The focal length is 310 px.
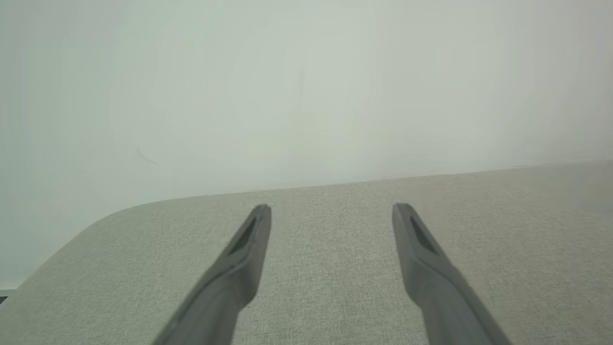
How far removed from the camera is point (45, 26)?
568 millimetres

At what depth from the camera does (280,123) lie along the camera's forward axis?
24.23 inches

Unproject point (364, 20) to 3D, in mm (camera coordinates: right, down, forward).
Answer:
(103, -267, 550)

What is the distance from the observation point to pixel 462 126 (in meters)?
0.610

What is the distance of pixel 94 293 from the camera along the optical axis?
0.300 metres

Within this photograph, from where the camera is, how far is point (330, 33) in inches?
22.03

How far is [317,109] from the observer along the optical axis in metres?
0.605

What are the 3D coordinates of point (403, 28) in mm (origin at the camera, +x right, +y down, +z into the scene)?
(175, -257, 553)

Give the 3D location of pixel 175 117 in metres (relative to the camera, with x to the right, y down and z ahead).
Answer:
(-0.254, -0.106, 0.616)

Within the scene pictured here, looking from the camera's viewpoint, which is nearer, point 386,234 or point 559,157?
point 386,234

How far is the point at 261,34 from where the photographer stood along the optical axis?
1.848ft

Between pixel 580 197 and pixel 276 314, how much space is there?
397 mm

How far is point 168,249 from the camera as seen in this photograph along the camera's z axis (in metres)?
0.350

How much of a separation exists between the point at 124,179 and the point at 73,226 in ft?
0.640

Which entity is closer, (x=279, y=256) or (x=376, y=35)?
(x=279, y=256)

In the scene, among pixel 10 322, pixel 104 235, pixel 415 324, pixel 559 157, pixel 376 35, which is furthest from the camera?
pixel 559 157

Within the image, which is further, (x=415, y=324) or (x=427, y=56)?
(x=427, y=56)

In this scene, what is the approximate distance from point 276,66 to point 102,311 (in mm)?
466

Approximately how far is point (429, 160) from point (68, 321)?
630 mm

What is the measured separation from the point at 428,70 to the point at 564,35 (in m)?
0.266

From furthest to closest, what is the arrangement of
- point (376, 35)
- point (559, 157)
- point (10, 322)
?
point (559, 157) → point (376, 35) → point (10, 322)

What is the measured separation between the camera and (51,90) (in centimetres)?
60.5

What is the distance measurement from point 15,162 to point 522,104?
1.065 meters
